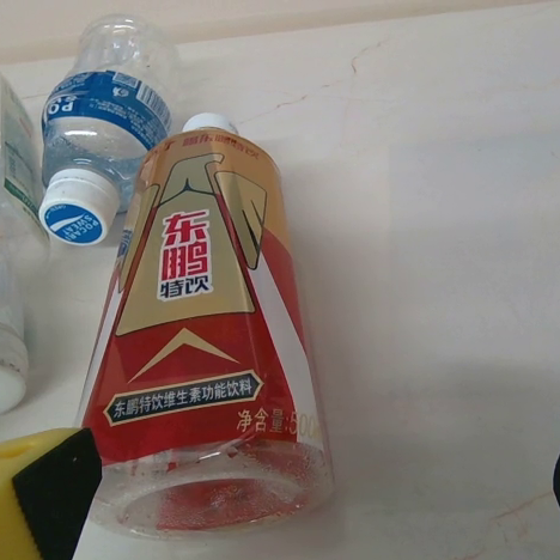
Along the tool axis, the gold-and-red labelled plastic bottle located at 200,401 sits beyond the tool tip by 1.9 cm.
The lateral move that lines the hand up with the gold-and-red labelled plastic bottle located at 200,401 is 3.0 cm to the left.
